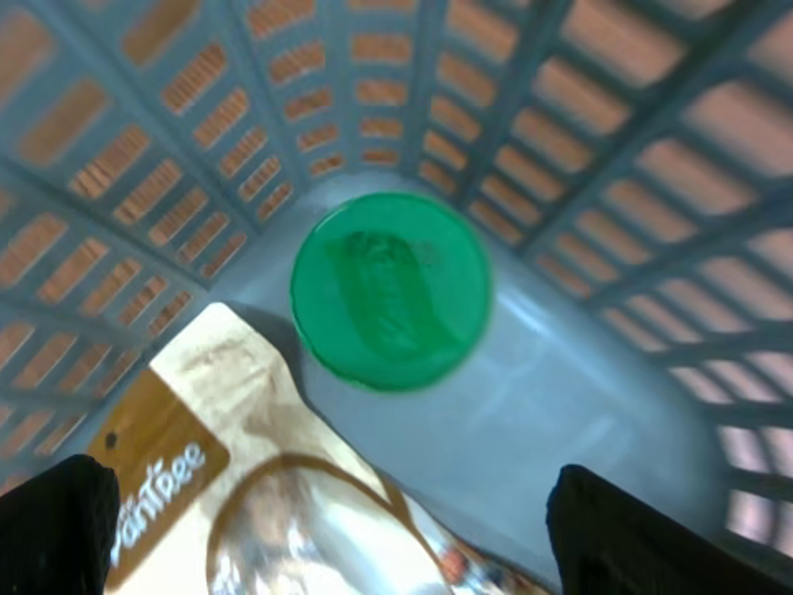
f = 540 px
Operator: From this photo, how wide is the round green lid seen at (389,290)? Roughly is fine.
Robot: 6 centimeters
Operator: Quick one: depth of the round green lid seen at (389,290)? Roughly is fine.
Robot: 18 centimeters
